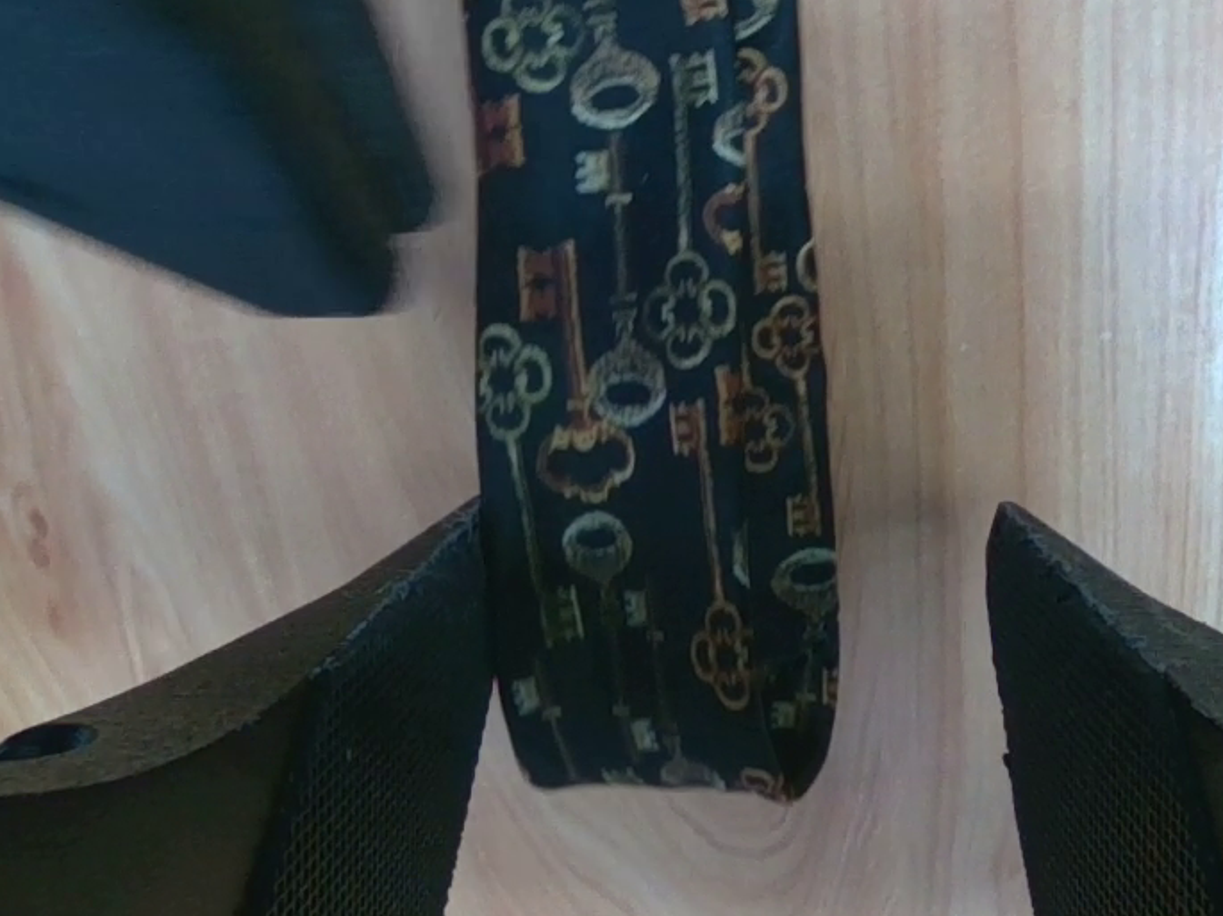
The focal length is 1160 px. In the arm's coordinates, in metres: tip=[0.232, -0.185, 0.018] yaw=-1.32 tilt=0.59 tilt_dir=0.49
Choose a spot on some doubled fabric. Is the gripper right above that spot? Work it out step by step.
Doubled fabric: pixel (659, 554)
Where the gripper would land: (745, 537)
Offset right in the image ≈ -0.008 m
Offset up in the image ≈ 0.003 m
Image right, in the arm's axes = (cos(yaw), sin(yaw)) = (cos(-1.32), sin(-1.32)) = (0.248, -0.969)
Image up, in the arm's axes = (-sin(yaw), cos(yaw)) = (0.969, 0.248)
Move = offset right * image right + offset up * image up = -0.008 * (0.248, -0.969) + 0.003 * (0.969, 0.248) = (0.001, 0.008) m
Goal = tip + move = (0.232, -0.185) + (0.001, 0.008) = (0.233, -0.177) m
Length of the move = sqrt(0.001^2 + 0.008^2) = 0.008 m
Lined up (within 0.02 m)? 0.008 < 0.02, so yes
